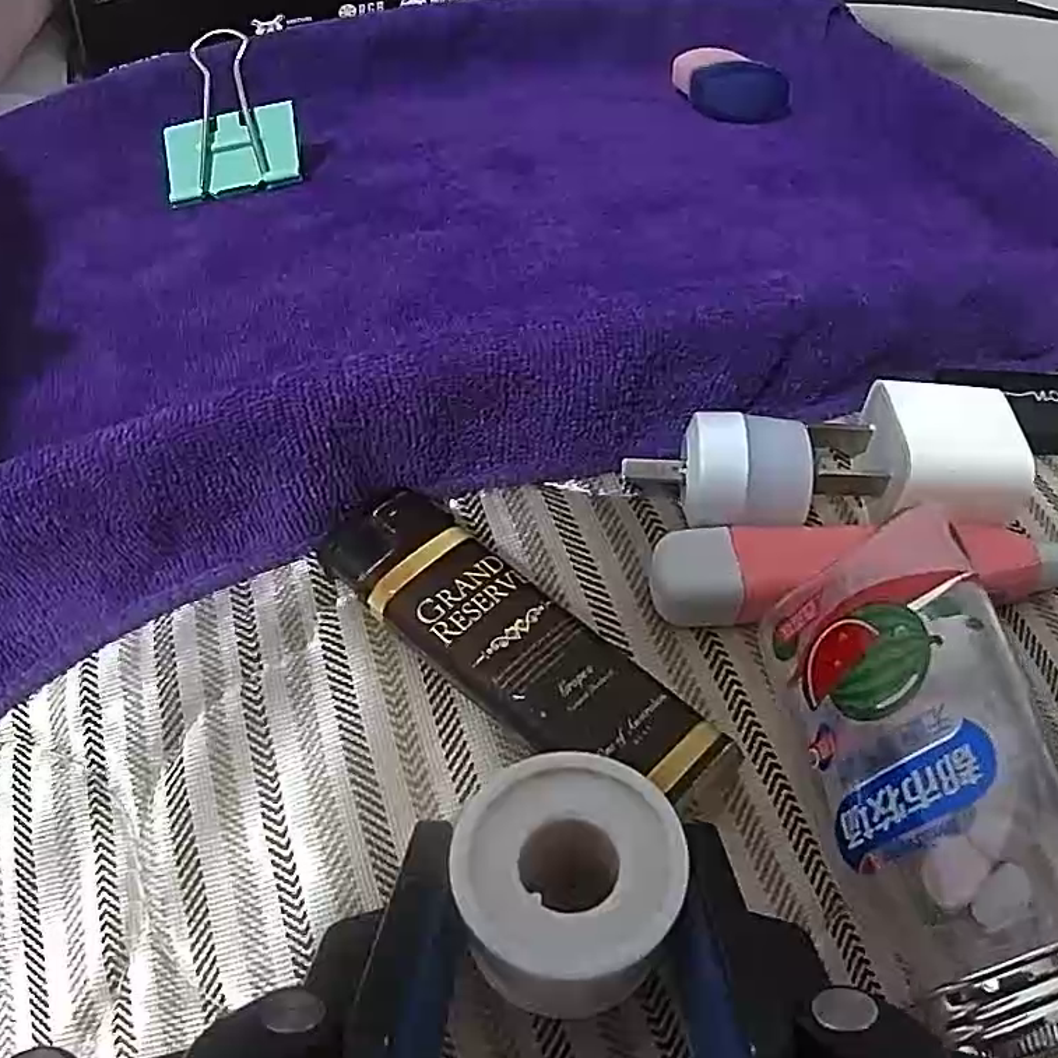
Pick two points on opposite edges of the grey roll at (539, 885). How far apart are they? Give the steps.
Actual size ≈ 2.7 cm
Opposite edges: (449, 885), (686, 885)
Size in pixels = 686 - 449 = 237 px
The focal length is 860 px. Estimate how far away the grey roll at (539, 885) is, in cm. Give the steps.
Distance from the camera = focal length · actual size / size in pixels = 860 · 2.7 / 237 = 9.8 cm
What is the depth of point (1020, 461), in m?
0.146
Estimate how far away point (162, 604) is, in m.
0.147
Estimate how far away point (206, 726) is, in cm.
13.8
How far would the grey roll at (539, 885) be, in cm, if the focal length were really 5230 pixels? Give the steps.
Distance from the camera = focal length · actual size / size in pixels = 5230 · 2.7 / 237 = 59.6 cm
